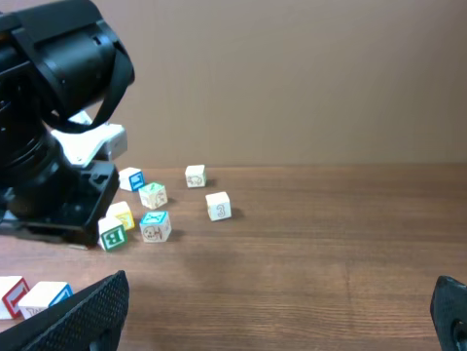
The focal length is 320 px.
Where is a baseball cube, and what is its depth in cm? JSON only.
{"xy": [1, 293], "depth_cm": 30.1}
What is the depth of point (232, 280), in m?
0.353
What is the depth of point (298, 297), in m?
0.328
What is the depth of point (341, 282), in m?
0.346
